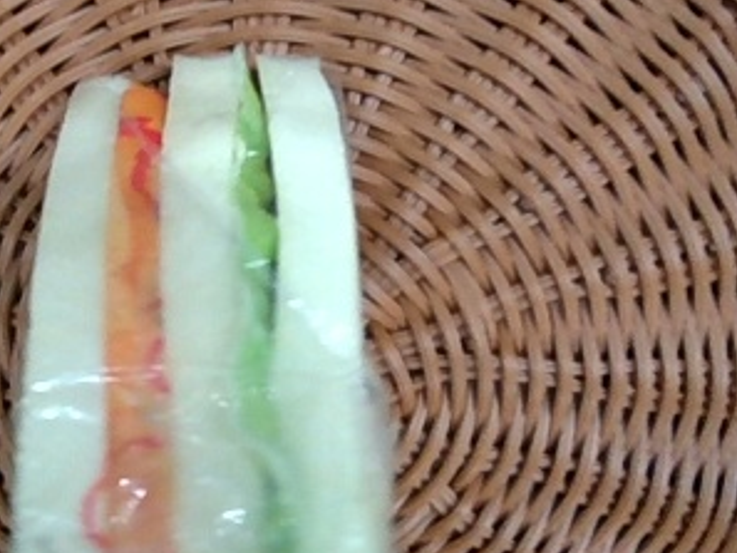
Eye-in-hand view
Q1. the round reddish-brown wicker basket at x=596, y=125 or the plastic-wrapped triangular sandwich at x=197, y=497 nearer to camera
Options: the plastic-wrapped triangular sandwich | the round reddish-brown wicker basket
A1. the plastic-wrapped triangular sandwich

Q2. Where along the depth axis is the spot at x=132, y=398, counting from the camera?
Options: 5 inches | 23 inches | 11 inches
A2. 5 inches

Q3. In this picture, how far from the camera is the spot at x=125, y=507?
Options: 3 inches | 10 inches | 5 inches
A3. 5 inches

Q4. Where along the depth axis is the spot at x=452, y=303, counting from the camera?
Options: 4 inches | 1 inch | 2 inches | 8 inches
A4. 8 inches

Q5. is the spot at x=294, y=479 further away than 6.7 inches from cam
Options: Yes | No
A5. No

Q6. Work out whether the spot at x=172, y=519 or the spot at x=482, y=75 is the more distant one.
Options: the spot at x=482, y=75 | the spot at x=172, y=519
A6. the spot at x=482, y=75

